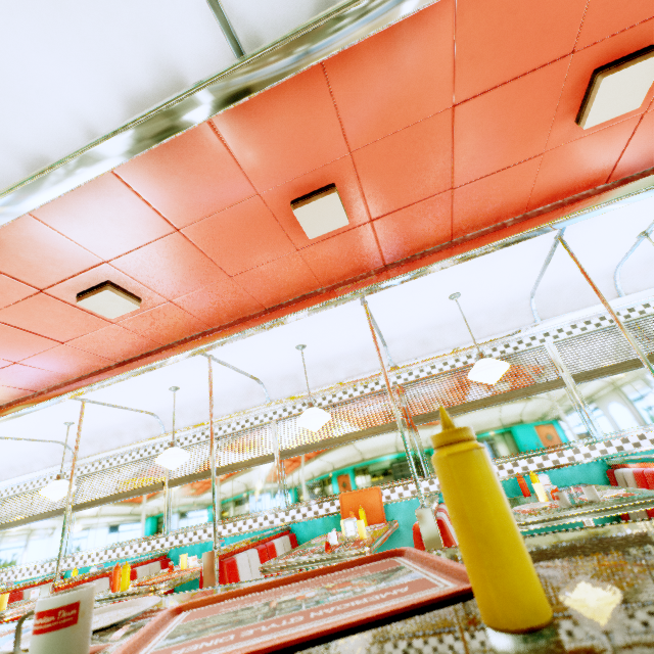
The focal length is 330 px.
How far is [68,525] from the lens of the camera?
5586 millimetres

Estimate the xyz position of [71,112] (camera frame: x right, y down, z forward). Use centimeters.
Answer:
(-120, -100, 153)

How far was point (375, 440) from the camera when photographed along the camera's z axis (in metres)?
4.54

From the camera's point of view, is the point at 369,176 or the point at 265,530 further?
the point at 265,530

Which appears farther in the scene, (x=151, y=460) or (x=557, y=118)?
(x=151, y=460)

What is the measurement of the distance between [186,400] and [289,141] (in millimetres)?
4479

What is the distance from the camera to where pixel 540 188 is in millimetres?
2752

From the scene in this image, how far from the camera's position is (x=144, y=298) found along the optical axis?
9.87 feet

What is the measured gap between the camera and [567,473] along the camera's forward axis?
3.70 m

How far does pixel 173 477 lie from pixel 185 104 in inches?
213

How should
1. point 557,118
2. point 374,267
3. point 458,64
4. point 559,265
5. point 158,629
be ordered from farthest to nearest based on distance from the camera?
point 559,265 > point 374,267 > point 557,118 > point 458,64 > point 158,629

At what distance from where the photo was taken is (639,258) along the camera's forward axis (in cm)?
394

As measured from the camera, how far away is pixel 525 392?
4.11 m

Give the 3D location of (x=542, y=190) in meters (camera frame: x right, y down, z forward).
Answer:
(1.83, -1.16, 2.78)

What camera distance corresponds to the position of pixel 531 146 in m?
2.35

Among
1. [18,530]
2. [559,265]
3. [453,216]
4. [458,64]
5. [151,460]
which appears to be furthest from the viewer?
[18,530]

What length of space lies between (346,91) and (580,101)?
158cm

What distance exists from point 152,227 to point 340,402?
135 inches

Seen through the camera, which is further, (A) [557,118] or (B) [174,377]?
(B) [174,377]

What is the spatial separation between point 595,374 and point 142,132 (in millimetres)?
4997

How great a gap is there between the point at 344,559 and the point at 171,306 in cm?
270

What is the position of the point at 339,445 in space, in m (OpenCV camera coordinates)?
(0.18, 1.66, 4.61)

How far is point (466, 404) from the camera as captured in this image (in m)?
4.28
